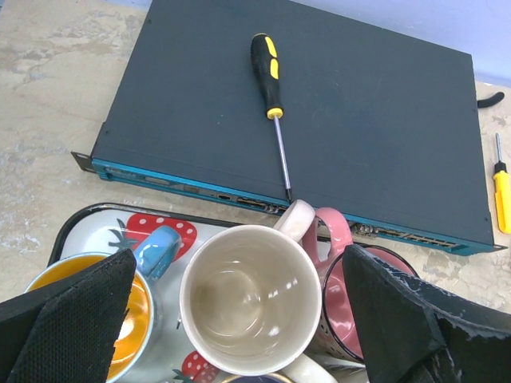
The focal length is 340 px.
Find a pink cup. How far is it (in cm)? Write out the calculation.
Location: (334, 342)
Endpoints: (324, 207), (337, 357)
Span in the image = sqrt((337 - 324)^2 + (357 - 207)^2) = 151 px
True span ≈ 11.3 cm
Distance from the camera = focal length * true span / span in the image = 340 * 11.3 / 151 = 25.4 cm
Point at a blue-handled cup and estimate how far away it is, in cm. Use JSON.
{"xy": [156, 251], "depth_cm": 25.3}
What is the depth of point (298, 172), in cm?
36.5
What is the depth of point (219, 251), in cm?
25.1
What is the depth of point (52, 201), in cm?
34.7
